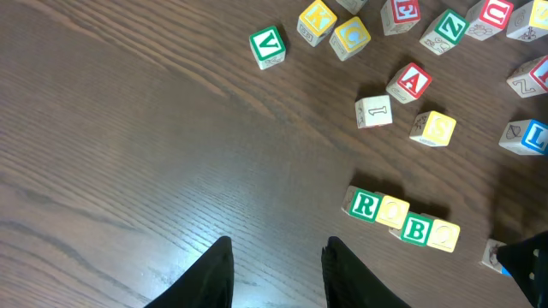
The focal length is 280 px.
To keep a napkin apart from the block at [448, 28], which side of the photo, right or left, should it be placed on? left
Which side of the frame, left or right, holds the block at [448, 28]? right
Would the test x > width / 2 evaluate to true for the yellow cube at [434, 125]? yes
